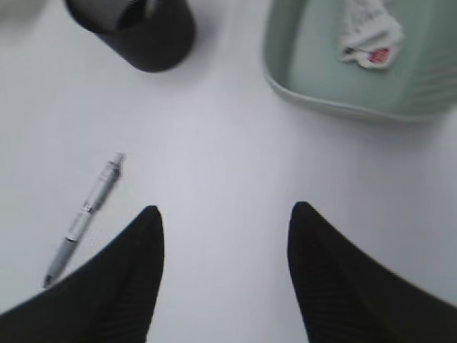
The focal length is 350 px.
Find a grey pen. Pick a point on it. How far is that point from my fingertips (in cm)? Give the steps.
Where the fingertips would meet: pixel (226, 231), depth ≈ 12.1 cm
Grey pen: pixel (110, 175), depth ≈ 33.7 cm
Ahead = object depth - fingertip depth = 33.7 - 12.1 = 21.6 cm
Right of the fingertips ≈ -11.3 cm
Down from the fingertips ≈ -0.9 cm
Total distance = sqrt(ahead^2 + right^2 + down^2) = sqrt(21.6^2 + (-11.3)^2 + (-0.9)^2) = 24.4 cm
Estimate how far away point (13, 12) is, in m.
0.362
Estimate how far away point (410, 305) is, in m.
0.065
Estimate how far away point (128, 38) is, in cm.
26.4
